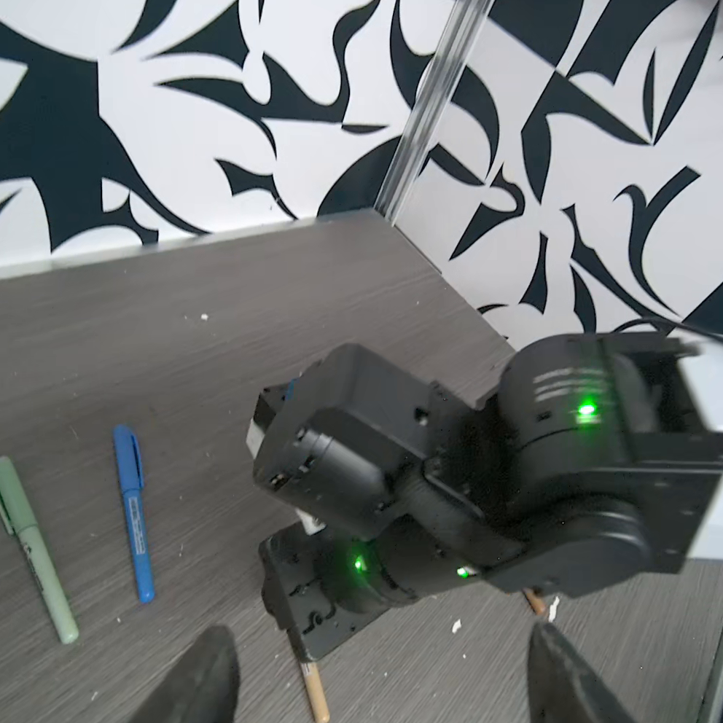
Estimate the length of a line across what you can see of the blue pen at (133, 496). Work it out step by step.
True size: about 13.7 cm
Edges: (123, 425), (150, 601)
Size in the image = sqrt((150 - 123)^2 + (601 - 425)^2) = 178 px
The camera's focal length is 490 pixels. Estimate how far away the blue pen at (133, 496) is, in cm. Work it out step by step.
Distance from the camera = focal length * true size / size in the image = 490 * 13.7 / 178 = 37.7 cm
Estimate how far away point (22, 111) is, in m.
0.43
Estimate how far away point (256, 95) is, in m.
0.57
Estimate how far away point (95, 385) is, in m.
0.44
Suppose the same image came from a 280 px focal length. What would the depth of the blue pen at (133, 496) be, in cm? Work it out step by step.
Distance from the camera = focal length * true size / size in the image = 280 * 13.7 / 178 = 21.6 cm
